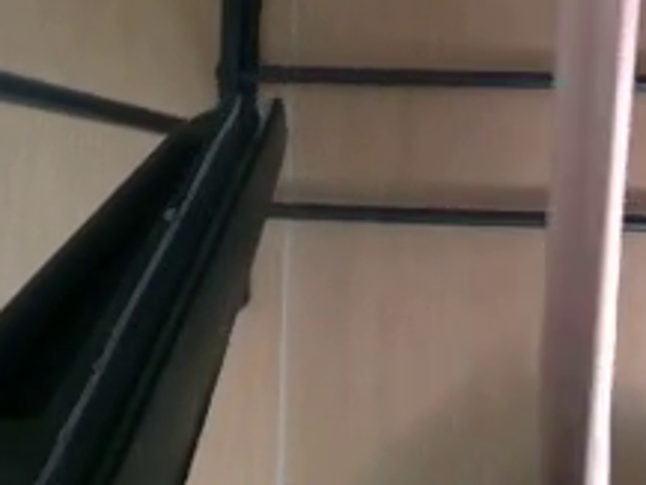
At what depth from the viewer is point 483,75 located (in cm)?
116.1

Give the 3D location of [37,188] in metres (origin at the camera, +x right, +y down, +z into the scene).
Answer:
(-0.335, -0.070, 1.309)

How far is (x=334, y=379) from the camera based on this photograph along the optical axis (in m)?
1.206

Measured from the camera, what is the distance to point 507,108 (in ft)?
3.812

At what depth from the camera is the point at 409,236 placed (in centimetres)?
119.0

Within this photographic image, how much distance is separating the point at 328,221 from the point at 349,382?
0.193 metres

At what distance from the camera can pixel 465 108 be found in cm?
117.5

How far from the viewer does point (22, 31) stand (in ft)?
4.351

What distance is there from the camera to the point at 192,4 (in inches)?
49.70

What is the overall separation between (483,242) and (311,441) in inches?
12.17

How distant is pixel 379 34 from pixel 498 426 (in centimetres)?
49.4

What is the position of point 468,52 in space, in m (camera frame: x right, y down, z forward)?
(0.176, -0.232, 1.175)

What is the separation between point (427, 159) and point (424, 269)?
132 millimetres

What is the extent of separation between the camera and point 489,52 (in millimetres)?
1168

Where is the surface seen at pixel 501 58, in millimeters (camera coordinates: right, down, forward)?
(215, -224, 1164)

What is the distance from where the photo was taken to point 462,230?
3.854 ft

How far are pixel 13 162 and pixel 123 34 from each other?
8.09 inches
